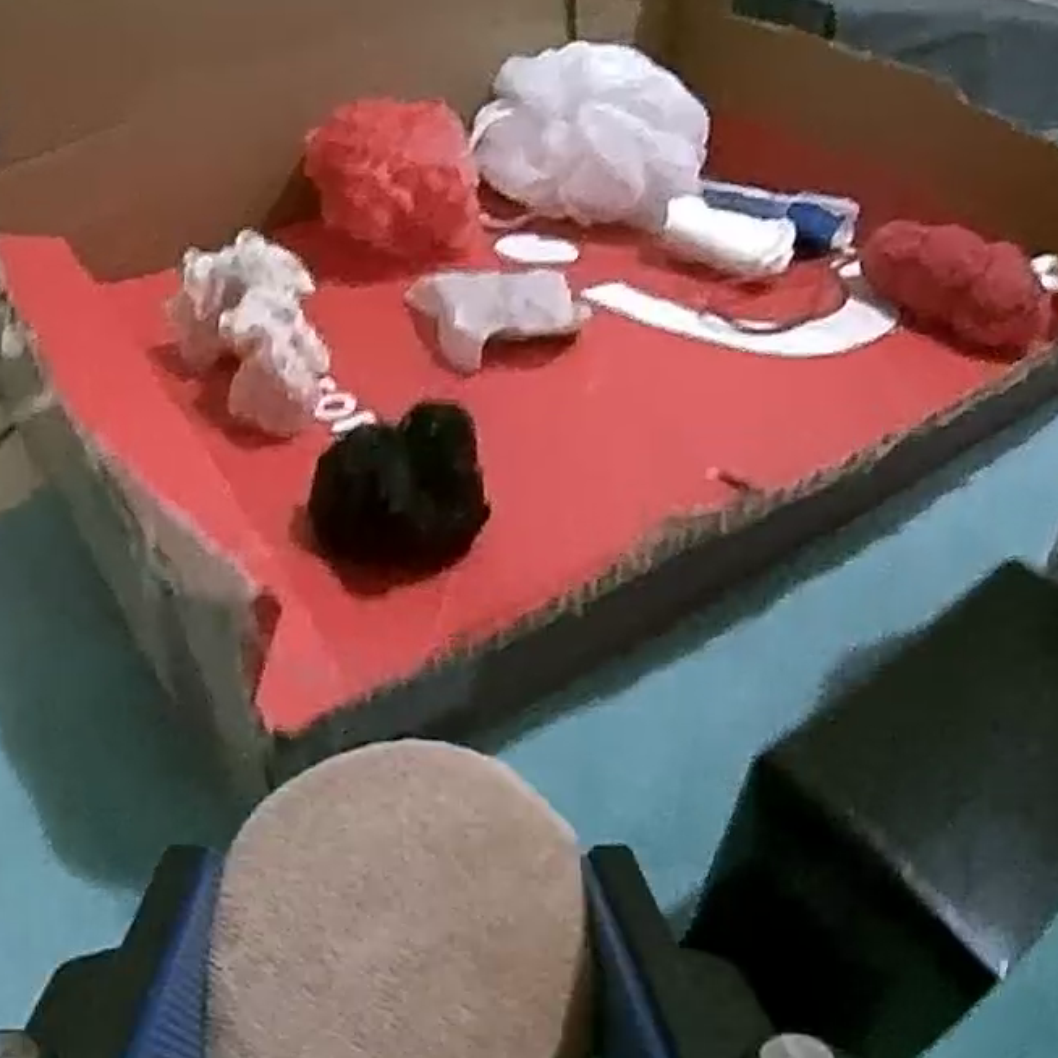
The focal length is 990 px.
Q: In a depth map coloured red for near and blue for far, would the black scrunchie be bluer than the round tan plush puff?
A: yes
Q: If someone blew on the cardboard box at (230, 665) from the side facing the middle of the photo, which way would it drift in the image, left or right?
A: left
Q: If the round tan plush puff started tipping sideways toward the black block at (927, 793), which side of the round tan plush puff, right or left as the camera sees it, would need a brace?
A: right
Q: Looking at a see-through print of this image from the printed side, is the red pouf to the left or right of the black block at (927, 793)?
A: left
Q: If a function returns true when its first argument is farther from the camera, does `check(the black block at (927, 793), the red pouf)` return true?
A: no
